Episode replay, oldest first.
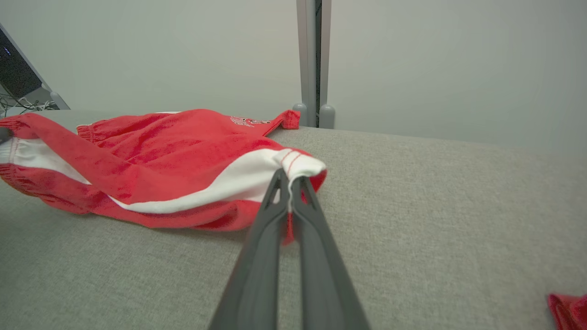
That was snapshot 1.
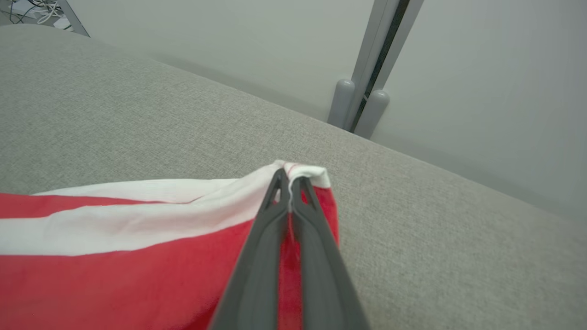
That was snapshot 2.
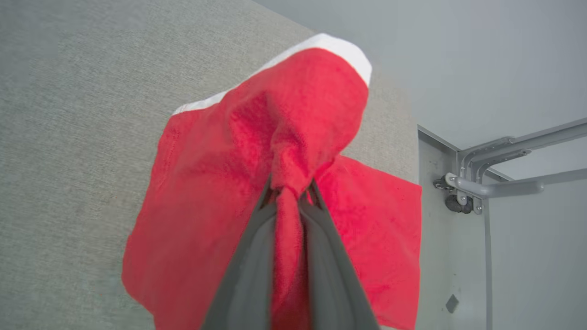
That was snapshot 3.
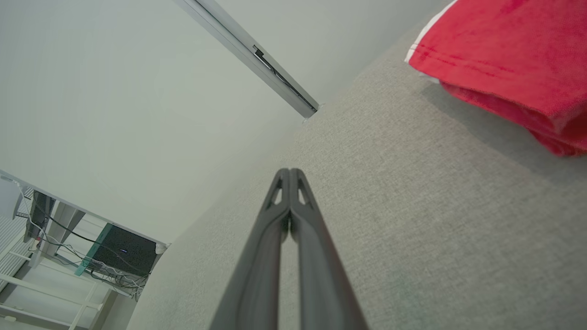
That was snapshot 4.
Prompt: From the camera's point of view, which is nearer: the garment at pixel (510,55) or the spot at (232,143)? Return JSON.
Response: {"value": "garment at pixel (510,55)"}

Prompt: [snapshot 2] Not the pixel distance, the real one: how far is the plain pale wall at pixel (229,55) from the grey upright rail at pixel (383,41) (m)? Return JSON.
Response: {"value_m": 0.350}

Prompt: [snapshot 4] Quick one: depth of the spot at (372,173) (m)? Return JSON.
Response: {"value_m": 0.218}

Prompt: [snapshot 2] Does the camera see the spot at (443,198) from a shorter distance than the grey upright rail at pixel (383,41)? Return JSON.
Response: {"value": true}

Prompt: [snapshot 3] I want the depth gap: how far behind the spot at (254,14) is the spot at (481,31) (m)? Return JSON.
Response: {"value_m": 0.175}

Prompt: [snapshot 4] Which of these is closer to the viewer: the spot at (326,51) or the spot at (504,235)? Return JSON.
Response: {"value": "spot at (504,235)"}

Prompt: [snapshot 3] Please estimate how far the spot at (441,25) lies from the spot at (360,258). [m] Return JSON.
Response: {"value_m": 0.540}

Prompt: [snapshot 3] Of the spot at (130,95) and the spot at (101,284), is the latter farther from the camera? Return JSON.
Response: {"value": false}

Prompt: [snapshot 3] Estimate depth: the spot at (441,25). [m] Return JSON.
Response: {"value_m": 0.474}

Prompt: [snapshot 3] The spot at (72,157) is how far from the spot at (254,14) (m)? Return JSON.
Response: {"value_m": 0.255}

